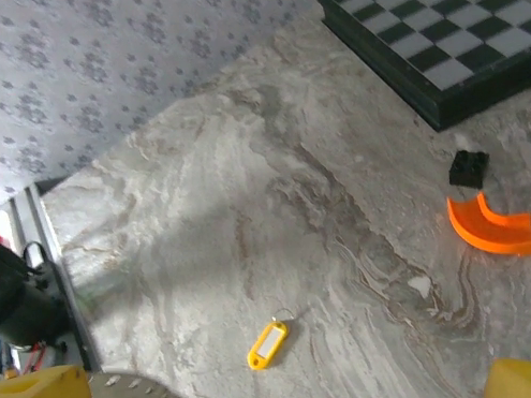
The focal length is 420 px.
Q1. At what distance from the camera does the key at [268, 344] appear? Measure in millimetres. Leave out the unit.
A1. 384

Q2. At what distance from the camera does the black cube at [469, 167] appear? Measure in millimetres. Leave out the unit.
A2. 410

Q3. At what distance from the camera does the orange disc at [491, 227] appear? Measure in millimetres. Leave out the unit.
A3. 369

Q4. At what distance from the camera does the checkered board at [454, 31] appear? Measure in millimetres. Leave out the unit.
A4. 507

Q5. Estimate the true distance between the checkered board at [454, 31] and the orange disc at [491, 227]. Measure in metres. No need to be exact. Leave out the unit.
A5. 0.28

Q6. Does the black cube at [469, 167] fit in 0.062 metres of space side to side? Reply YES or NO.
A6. YES.

